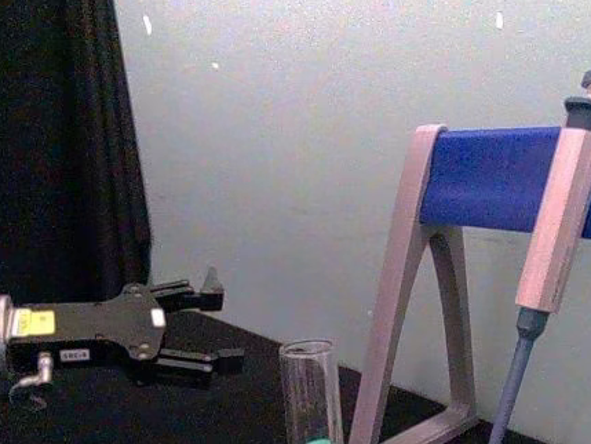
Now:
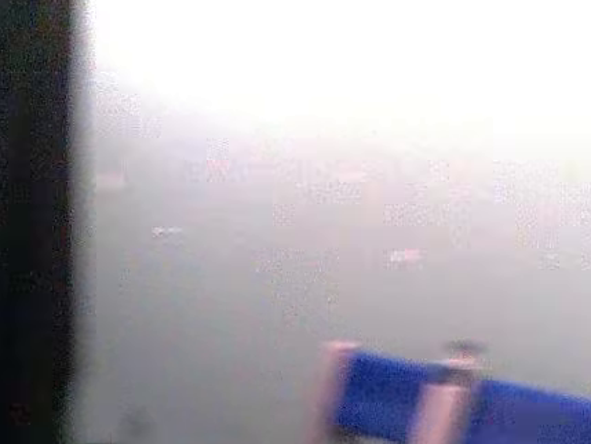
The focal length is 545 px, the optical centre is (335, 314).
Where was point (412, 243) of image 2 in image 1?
[505, 4]
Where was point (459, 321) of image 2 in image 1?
[570, 93]
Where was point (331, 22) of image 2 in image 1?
out of view
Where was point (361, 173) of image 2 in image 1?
out of view
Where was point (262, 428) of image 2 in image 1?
[340, 266]
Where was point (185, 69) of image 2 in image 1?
out of view
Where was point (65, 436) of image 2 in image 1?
hidden
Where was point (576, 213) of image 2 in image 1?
out of view
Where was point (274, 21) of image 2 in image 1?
out of view
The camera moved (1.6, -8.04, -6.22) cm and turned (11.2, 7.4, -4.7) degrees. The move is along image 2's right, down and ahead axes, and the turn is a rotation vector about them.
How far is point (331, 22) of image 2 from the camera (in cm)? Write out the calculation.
In image 1: out of view, so can't triangulate
Depth by eye: about 63.5 cm
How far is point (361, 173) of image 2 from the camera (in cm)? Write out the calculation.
In image 1: out of view, so can't triangulate
Depth by eye: about 60.6 cm
